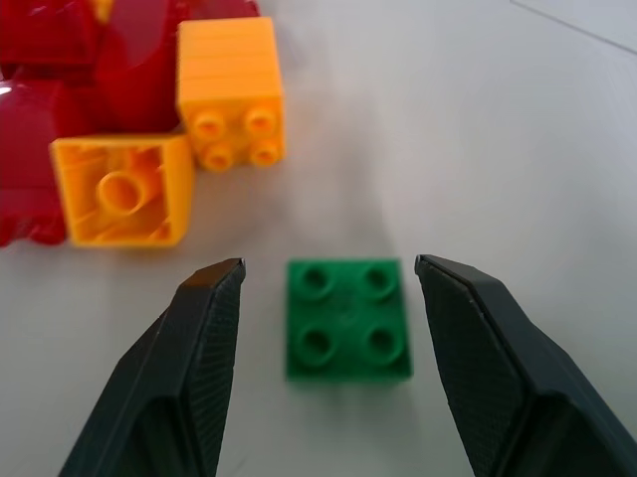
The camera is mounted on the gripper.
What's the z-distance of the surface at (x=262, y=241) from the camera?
The camera is 13 cm from the surface at (x=262, y=241).
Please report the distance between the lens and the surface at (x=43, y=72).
It's about 12 cm away.
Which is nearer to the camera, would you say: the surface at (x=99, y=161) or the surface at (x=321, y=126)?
The surface at (x=99, y=161).
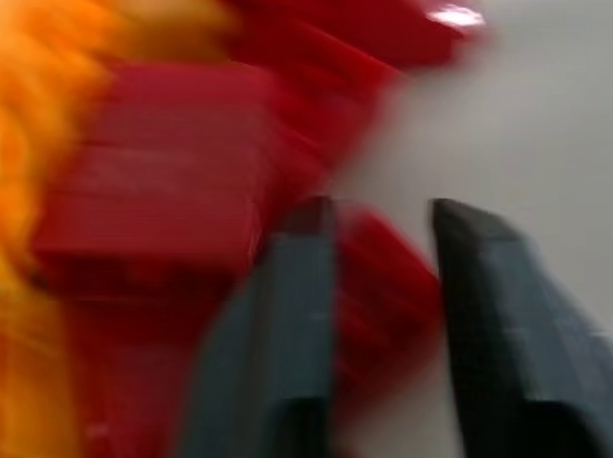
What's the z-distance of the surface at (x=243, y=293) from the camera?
The camera is 7 cm from the surface at (x=243, y=293).
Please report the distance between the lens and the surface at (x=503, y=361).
It's about 7 cm away.
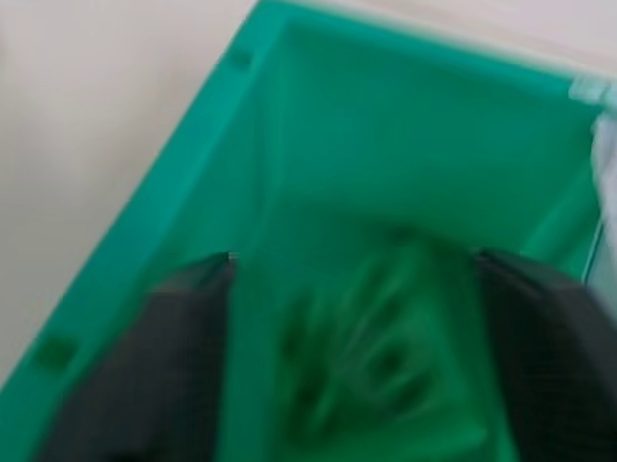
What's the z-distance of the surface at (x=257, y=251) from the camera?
The camera is 19 cm from the surface at (x=257, y=251).
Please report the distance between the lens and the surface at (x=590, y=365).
It's about 6 cm away.
